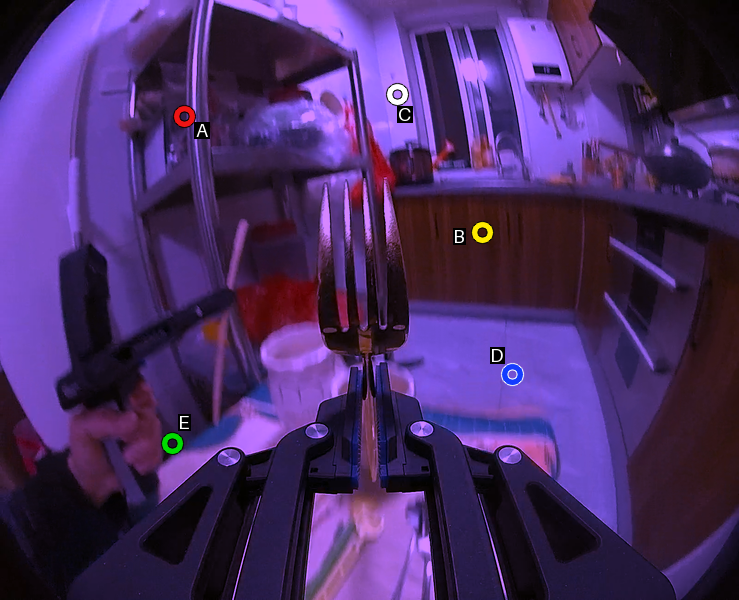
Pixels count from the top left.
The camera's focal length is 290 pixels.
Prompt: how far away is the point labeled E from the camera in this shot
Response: About 59.3 cm

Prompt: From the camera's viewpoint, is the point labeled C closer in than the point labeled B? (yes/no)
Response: No

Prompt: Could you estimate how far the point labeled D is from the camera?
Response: About 112.2 cm

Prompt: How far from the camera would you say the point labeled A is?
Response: About 35.8 cm

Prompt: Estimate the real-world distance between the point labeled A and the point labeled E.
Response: About 81.3 cm

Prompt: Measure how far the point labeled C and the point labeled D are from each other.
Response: About 204.9 cm

